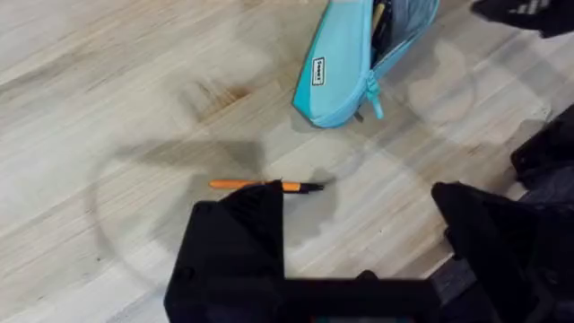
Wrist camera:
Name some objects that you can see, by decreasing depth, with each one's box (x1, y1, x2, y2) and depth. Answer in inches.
orange pen: [209, 179, 324, 194]; 16.6 in
turquoise pencil case: [292, 0, 439, 127]; 14.7 in

